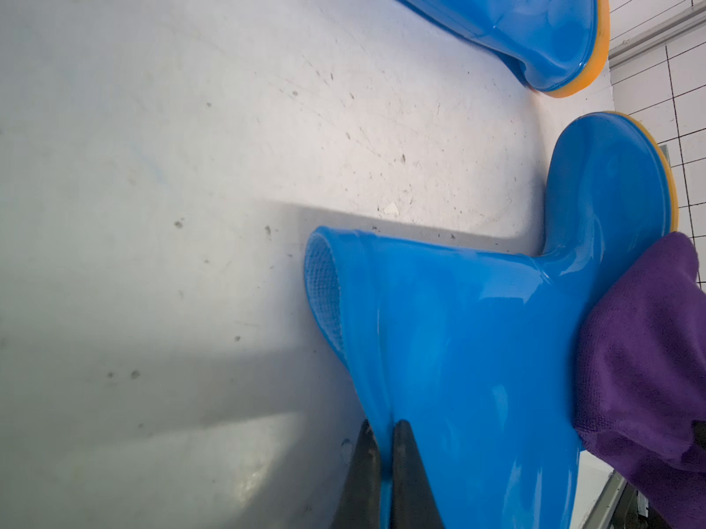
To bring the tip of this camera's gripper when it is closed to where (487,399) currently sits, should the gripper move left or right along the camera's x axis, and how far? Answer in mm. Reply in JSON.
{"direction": "right", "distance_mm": 52}

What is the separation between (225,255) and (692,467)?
0.27 m

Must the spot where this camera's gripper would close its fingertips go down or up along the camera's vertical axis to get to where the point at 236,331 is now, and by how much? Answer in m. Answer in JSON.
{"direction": "up", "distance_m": 0.033}

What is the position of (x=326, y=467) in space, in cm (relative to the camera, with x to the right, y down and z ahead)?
(-0.9, 6.6, 10.3)

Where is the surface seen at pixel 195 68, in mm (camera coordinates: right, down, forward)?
(-43, -51, 85)

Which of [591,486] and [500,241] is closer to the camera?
[500,241]

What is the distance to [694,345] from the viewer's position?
158 mm

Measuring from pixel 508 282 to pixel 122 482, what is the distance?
14.9 cm

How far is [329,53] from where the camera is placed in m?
0.11

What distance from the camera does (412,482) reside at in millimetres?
68

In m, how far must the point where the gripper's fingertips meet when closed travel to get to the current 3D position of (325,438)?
0.02

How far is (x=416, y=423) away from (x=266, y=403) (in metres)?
0.05

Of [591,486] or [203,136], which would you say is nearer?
[203,136]

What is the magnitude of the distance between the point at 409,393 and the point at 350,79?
114mm

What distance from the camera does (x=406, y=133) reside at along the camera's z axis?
140mm

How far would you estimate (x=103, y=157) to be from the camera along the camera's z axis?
72 millimetres

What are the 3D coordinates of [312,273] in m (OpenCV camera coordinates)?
(-0.013, 0.003, 0.097)

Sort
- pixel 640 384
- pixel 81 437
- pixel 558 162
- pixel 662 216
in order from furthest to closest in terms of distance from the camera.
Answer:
pixel 558 162 → pixel 662 216 → pixel 640 384 → pixel 81 437

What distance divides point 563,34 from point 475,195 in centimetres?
14.1

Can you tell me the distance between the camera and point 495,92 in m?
0.21

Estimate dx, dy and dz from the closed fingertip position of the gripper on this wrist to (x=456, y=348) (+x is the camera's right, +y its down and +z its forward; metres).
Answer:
(0.035, -0.019, 0.020)

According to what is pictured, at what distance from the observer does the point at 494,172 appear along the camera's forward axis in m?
0.20

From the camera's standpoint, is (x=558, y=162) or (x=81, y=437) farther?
(x=558, y=162)

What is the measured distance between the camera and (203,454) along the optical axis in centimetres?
8.0

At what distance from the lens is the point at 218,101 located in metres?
0.09

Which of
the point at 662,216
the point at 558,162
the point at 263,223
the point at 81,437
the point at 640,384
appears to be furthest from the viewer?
the point at 558,162

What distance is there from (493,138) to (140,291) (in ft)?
0.71
